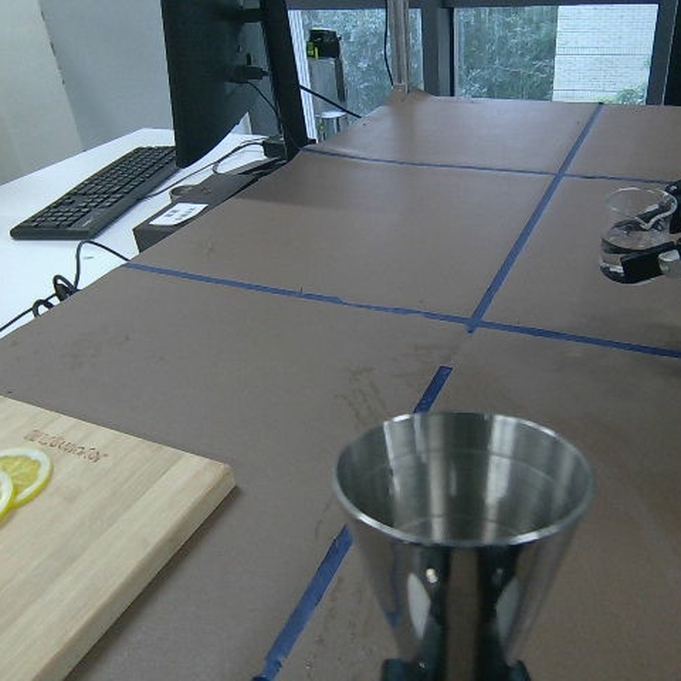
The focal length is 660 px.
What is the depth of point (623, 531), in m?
0.378
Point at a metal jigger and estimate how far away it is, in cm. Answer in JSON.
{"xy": [441, 563], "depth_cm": 17.9}
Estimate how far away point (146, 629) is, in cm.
34.1
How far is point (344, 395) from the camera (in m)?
0.501
